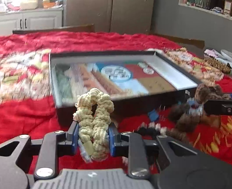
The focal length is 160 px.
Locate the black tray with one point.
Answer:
[183, 97]

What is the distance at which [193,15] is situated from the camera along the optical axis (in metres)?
1.171

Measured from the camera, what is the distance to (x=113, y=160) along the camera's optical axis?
0.198 meters

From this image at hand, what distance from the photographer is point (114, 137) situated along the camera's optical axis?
0.110 metres

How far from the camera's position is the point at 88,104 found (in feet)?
0.515

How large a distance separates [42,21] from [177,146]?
189.5 cm

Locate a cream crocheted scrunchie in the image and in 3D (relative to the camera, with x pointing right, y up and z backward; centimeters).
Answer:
(94, 113), at (-2.1, -1.9, -16.2)

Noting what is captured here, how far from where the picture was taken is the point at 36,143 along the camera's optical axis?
0.088 meters

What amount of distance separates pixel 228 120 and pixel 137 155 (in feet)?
1.089

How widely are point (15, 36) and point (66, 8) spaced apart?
924mm

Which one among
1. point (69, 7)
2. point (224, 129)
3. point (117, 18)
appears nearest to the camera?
point (224, 129)

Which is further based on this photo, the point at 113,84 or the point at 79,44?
the point at 79,44

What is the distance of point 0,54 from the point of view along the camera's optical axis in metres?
0.420

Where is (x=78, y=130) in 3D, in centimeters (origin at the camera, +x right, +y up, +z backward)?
(-3.2, -3.2, -13.8)

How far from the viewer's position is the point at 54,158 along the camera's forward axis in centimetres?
7.1

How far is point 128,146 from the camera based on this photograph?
3.93 inches

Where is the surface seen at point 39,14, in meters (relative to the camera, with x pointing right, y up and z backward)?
(-0.827, 0.894, -1.507)

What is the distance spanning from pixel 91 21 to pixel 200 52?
104.9 cm

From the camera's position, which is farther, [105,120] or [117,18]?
[117,18]
